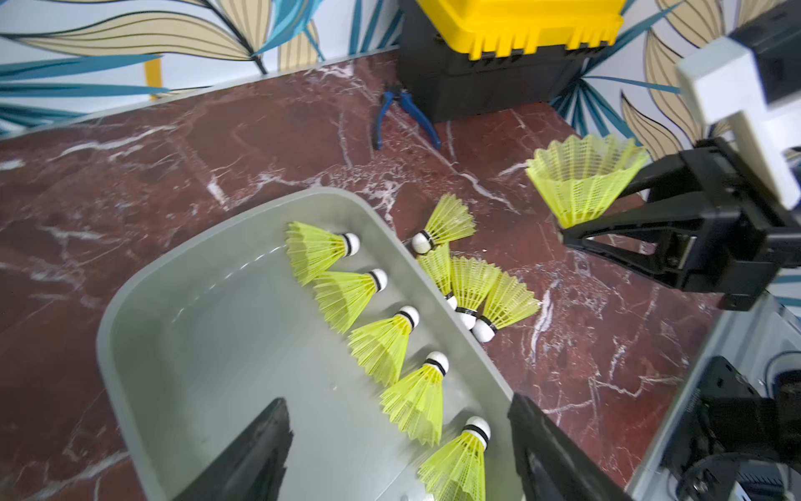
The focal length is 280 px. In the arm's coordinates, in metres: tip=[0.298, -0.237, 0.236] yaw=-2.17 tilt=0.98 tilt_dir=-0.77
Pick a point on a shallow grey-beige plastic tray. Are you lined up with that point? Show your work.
Shallow grey-beige plastic tray: at (215, 338)
Going straight down, the gripper lands at: (346, 410)
Error right in the picture ~ -0.137 m
Error up in the picture ~ 0.060 m
Picture right, in the arm's axes = (cos(yaw), sin(yaw)) = (cos(-2.17), sin(-2.17)) = (-0.564, -0.826)
Picture up, in the arm's axes = (-sin(yaw), cos(yaw)) = (0.826, -0.564)
Move = error right * picture right + error up * picture up = -0.137 * (-0.564, -0.826) + 0.060 * (0.826, -0.564) = (0.127, 0.079) m
Target = tip + move = (0.298, -0.237) + (0.127, 0.079) = (0.425, -0.158) m
Length of the move = sqrt(0.127**2 + 0.079**2) = 0.150 m
Lined up (within 0.02 m)? 0.150 >= 0.02, so no
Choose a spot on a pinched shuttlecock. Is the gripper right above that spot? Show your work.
Pinched shuttlecock: at (580, 181)
Going straight down, the gripper lands at: (346, 410)
Error right in the picture ~ 0.131 m
Error up in the picture ~ 0.128 m
Picture right, in the arm's axes = (cos(yaw), sin(yaw)) = (cos(-2.17), sin(-2.17)) = (-0.564, -0.826)
Picture up, in the arm's axes = (-sin(yaw), cos(yaw)) = (0.826, -0.564)
Move = error right * picture right + error up * picture up = 0.131 * (-0.564, -0.826) + 0.128 * (0.826, -0.564) = (0.032, -0.180) m
Target = tip + move = (0.298, -0.237) + (0.032, -0.180) = (0.330, -0.417) m
Length of the move = sqrt(0.032**2 + (-0.180)**2) = 0.183 m
Lined up (within 0.02 m)? 0.183 >= 0.02, so no
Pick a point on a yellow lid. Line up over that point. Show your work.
Yellow lid: at (499, 26)
Going straight down, the gripper lands at: (346, 410)
Error right in the picture ~ 0.149 m
Error up in the picture ~ 0.412 m
Picture right, in the arm's axes = (cos(yaw), sin(yaw)) = (cos(-2.17), sin(-2.17)) = (-0.564, -0.826)
Picture up, in the arm's axes = (-sin(yaw), cos(yaw)) = (0.826, -0.564)
Move = error right * picture right + error up * picture up = 0.149 * (-0.564, -0.826) + 0.412 * (0.826, -0.564) = (0.256, -0.355) m
Target = tip + move = (0.298, -0.237) + (0.256, -0.355) = (0.554, -0.592) m
Length of the move = sqrt(0.256**2 + (-0.355)**2) = 0.438 m
Lined up before the move (within 0.02 m)? 0.438 >= 0.02, so no
